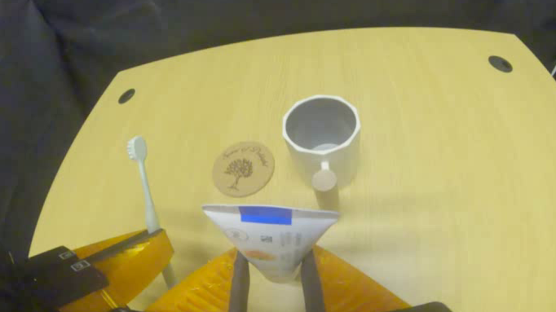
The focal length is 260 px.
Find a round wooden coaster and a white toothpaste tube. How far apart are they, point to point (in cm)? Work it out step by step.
Round wooden coaster: at (244, 163), depth ~ 38.7 cm
White toothpaste tube: at (274, 232), depth ~ 11.3 cm
Gap across the image ~ 4.6 cm
Depth gap = 38.7 - 11.3 = 27.4 cm
Distance = sqrt(gap across the image**2 + depth gap**2) = sqrt(4.6**2 + 27.4**2) = 27.8 cm
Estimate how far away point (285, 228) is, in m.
0.112
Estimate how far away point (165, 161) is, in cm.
43.0
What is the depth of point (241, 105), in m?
0.468
